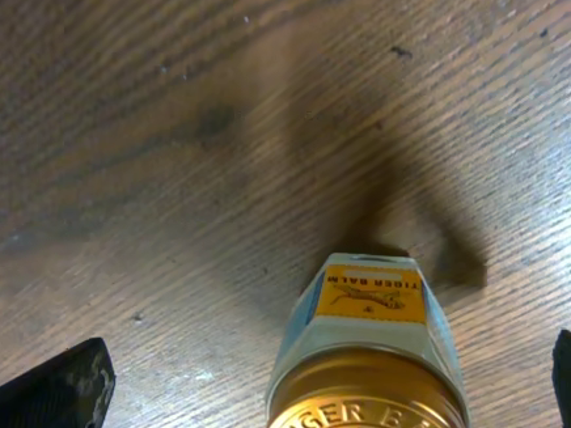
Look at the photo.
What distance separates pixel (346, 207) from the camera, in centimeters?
11.4 centimeters.
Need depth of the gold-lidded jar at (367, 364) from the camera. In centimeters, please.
7.6 centimeters.
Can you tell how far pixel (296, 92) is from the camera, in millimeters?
106 millimeters.
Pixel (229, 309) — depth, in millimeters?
135 millimeters.
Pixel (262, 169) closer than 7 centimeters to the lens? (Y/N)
N.
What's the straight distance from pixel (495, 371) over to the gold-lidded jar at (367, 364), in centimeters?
7.1 centimeters.
